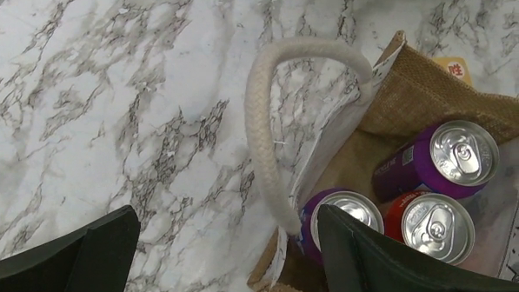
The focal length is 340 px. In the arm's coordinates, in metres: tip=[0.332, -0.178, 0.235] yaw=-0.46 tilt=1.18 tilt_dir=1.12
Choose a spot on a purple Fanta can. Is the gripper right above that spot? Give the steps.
Purple Fanta can: pixel (452, 159)
Going straight down, the gripper lands at: (239, 251)
Gap right in the image ~ 0.167 m
Gap up in the image ~ 0.058 m
Image right, in the arm's axes = (cos(yaw), sin(yaw)) = (cos(-0.46), sin(-0.46)) = (0.896, -0.444)
Image up, in the arm's axes = (-sin(yaw), cos(yaw)) = (0.444, 0.896)
Move = gap right * image right + gap up * image up = 0.167 * (0.896, -0.444) + 0.058 * (0.444, 0.896) = (0.175, -0.022) m
Goal = tip + move = (0.332, -0.178) + (0.175, -0.022) = (0.507, -0.200) m
Distance to move = sqrt(0.175**2 + (-0.022)**2) = 0.176 m
Lined up (within 0.02 m)? 0.176 >= 0.02, so no
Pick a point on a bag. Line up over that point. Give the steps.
Bag: pixel (403, 96)
Going straight down, the gripper lands at: (239, 251)
Gap right in the image ~ 0.141 m
Gap up in the image ~ 0.118 m
Image right, in the arm's axes = (cos(yaw), sin(yaw)) = (cos(-0.46), sin(-0.46)) = (0.896, -0.444)
Image up, in the arm's axes = (-sin(yaw), cos(yaw)) = (0.444, 0.896)
Move = gap right * image right + gap up * image up = 0.141 * (0.896, -0.444) + 0.118 * (0.444, 0.896) = (0.179, 0.043) m
Goal = tip + move = (0.332, -0.178) + (0.179, 0.043) = (0.511, -0.135) m
Distance to move = sqrt(0.179**2 + 0.043**2) = 0.184 m
Already lined up (within 0.02 m)? 0.184 >= 0.02, so no
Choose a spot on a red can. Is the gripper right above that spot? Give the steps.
Red can: pixel (394, 215)
Going straight down, the gripper lands at: (239, 251)
Gap right in the image ~ 0.120 m
Gap up in the image ~ 0.017 m
Image right, in the arm's axes = (cos(yaw), sin(yaw)) = (cos(-0.46), sin(-0.46)) = (0.896, -0.444)
Image up, in the arm's axes = (-sin(yaw), cos(yaw)) = (0.444, 0.896)
Move = gap right * image right + gap up * image up = 0.120 * (0.896, -0.444) + 0.017 * (0.444, 0.896) = (0.115, -0.038) m
Goal = tip + move = (0.332, -0.178) + (0.115, -0.038) = (0.447, -0.216) m
Distance to move = sqrt(0.115**2 + (-0.038)**2) = 0.121 m
Lined up (within 0.02 m)? 0.121 >= 0.02, so no
